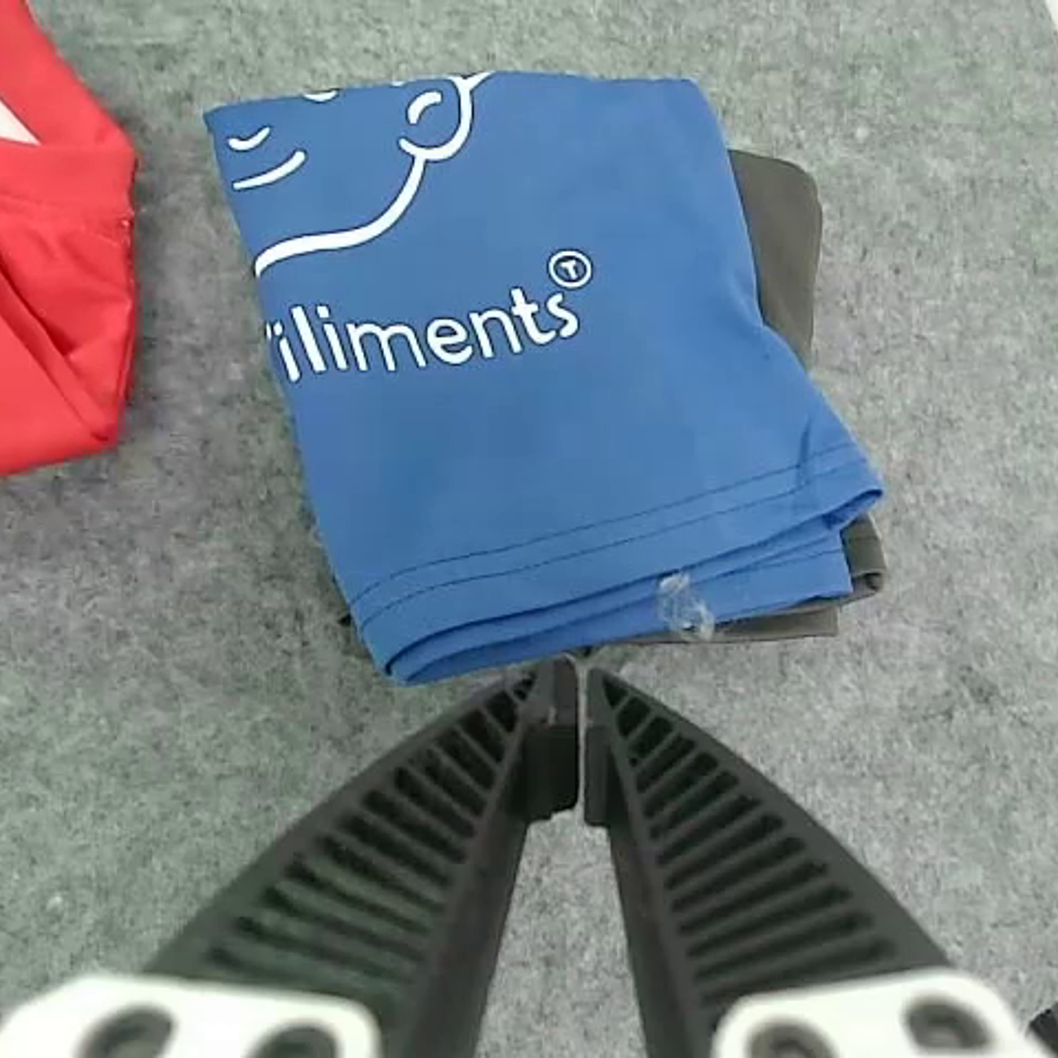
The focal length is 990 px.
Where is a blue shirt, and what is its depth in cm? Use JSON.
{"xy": [516, 441], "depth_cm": 25.9}
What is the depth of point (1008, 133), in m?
0.44
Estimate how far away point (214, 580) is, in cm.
25.6
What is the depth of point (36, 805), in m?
0.23
